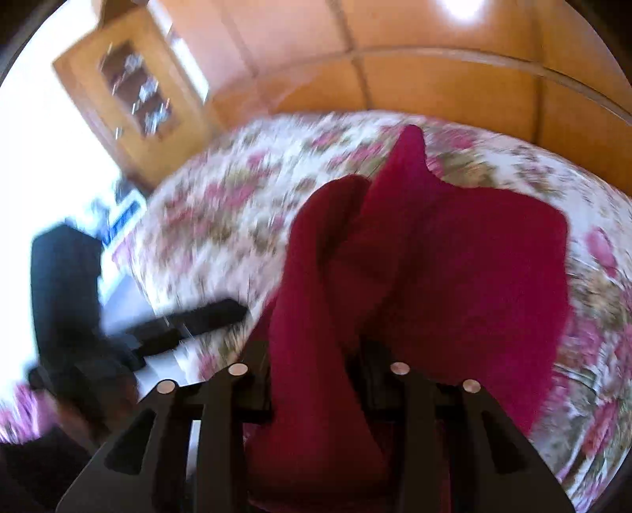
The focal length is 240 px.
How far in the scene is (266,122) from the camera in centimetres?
52.8

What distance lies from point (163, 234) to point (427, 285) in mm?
440

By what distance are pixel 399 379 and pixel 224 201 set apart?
1.261 feet

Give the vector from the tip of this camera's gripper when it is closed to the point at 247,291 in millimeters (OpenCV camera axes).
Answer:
(-69, -12, 115)

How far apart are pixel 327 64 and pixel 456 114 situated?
0.306 m

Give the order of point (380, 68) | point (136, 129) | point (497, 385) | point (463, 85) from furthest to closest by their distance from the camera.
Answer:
1. point (136, 129)
2. point (380, 68)
3. point (463, 85)
4. point (497, 385)

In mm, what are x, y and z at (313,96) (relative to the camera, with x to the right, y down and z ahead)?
(-2, -448, 526)

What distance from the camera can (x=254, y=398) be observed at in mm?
70

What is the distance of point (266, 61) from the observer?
0.495 meters

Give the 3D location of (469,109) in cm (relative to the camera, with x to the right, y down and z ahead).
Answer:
(27.8, -28.5, 30.4)

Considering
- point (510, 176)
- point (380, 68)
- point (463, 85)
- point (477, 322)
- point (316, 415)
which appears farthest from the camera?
point (380, 68)

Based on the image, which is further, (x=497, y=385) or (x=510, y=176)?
(x=510, y=176)

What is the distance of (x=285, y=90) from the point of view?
562mm

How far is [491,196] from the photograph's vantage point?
16.5 centimetres

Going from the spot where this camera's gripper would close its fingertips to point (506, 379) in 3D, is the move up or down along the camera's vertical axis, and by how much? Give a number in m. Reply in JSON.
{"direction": "down", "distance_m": 0.024}

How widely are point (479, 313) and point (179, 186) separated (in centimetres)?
59.5

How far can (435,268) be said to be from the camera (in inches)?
5.89

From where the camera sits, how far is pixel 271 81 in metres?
0.554

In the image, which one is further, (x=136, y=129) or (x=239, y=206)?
(x=136, y=129)

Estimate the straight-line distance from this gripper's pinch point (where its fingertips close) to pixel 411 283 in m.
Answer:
0.072

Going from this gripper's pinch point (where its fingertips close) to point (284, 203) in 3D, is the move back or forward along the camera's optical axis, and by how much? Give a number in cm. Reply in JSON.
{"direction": "forward", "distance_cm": 18.4}

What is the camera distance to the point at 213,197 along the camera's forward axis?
0.404 meters

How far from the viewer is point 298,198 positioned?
0.307 m

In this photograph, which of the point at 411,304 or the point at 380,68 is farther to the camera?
the point at 380,68

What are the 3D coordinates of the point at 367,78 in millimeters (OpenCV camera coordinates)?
(112, -400, 391)

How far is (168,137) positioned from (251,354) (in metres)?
2.423

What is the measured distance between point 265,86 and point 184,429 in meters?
0.819
